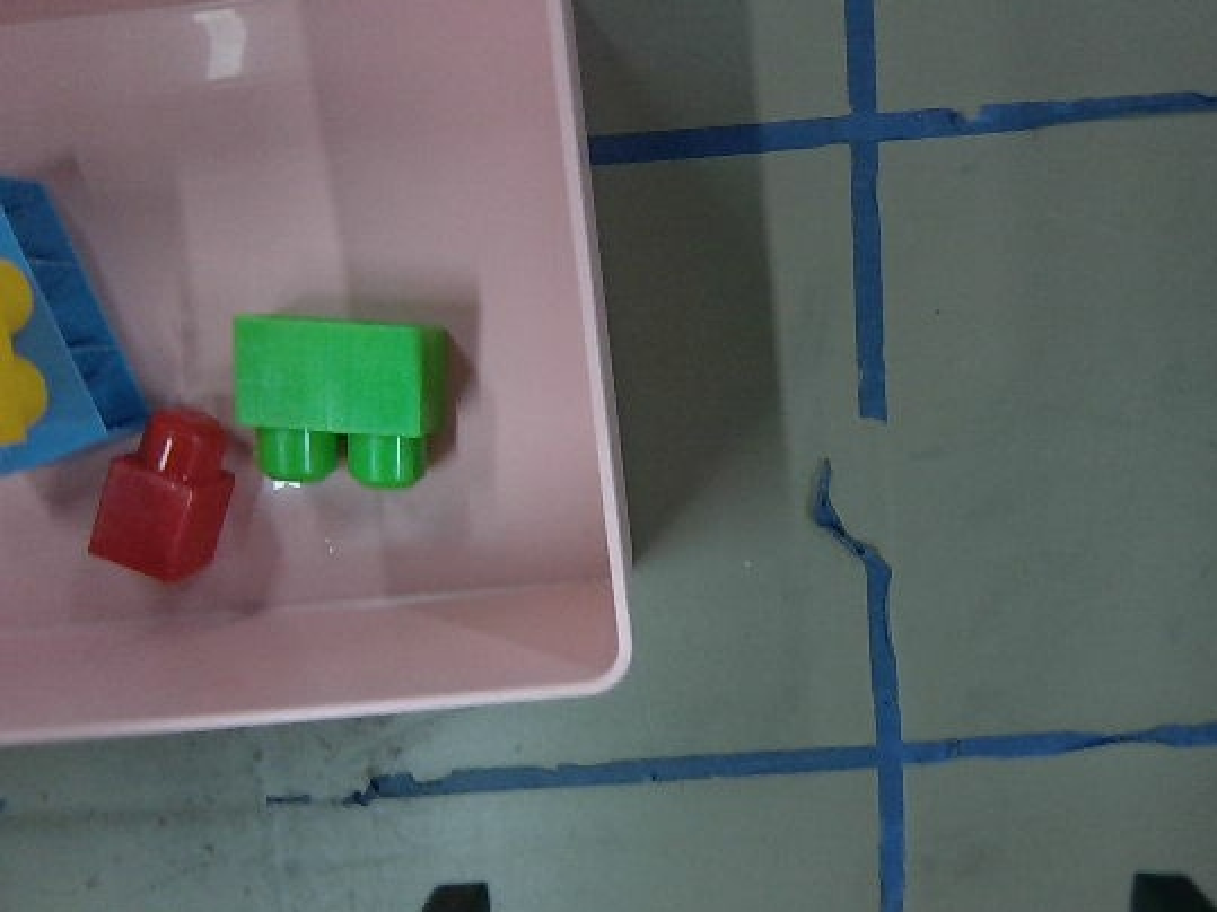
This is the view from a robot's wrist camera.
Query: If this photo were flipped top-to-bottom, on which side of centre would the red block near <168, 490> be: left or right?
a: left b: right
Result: a: left
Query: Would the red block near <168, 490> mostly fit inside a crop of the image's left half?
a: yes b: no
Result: a: yes
